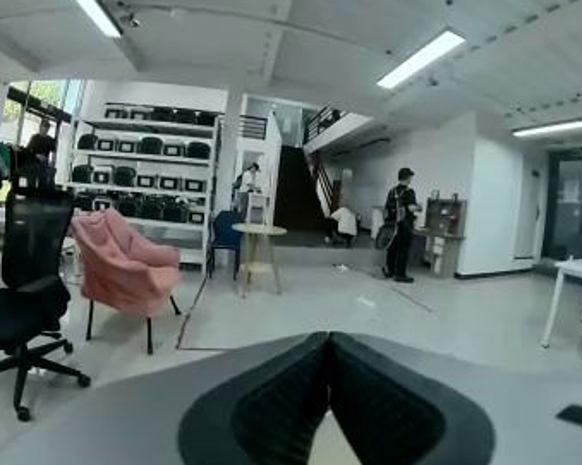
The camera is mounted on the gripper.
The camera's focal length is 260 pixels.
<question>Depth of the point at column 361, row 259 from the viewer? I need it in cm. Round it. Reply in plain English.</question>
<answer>The point at column 361, row 259 appears at a camera distance of 428 centimeters.</answer>
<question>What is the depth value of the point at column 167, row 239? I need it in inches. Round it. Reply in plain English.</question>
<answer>The camera is separated from the point at column 167, row 239 by 159 inches.</answer>
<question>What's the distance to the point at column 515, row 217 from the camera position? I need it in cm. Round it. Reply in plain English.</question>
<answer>The point at column 515, row 217 has a depth from the camera of 376 centimeters.</answer>
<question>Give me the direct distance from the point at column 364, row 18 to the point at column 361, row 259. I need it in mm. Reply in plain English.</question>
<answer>The point at column 364, row 18 and the point at column 361, row 259 sit about 3491 millimeters from each other.</answer>
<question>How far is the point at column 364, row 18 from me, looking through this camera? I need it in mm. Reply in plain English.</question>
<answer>The range from the camera to the point at column 364, row 18 is 1926 millimeters.</answer>
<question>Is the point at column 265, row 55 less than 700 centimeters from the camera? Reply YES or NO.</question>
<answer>YES</answer>
